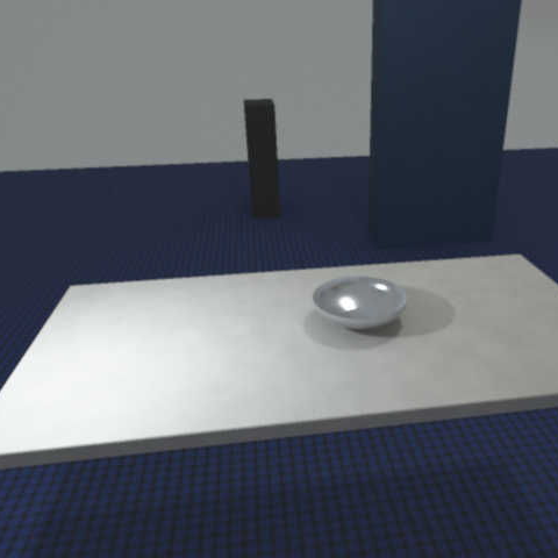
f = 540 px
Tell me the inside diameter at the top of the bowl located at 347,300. Approximately 194mm
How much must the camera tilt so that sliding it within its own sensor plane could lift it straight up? Approximately 25°
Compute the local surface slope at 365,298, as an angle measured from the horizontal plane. Approximately 29°
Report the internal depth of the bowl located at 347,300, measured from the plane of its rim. Approximately 50mm
